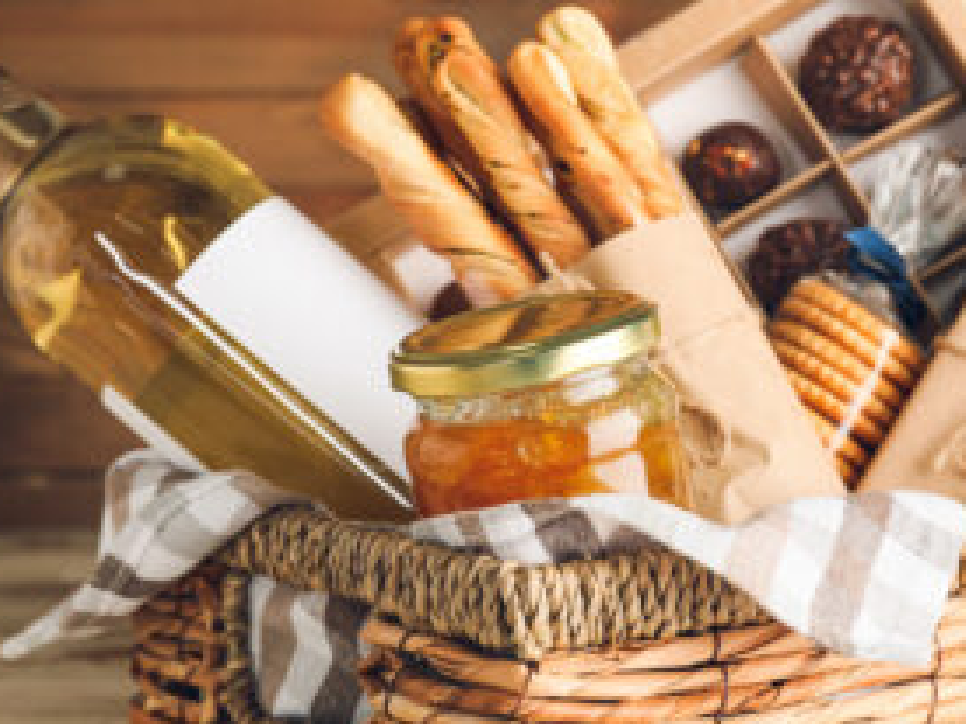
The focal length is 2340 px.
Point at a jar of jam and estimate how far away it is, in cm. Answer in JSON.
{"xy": [540, 403], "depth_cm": 60.7}
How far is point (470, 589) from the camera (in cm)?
57.9
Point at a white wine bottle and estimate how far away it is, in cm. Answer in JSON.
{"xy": [145, 264], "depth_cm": 72.0}
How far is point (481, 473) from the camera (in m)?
0.612
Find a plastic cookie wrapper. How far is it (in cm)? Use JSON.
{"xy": [876, 302], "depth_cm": 75.6}
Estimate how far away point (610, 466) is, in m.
0.612
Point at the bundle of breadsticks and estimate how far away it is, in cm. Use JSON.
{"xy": [582, 229], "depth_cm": 73.3}
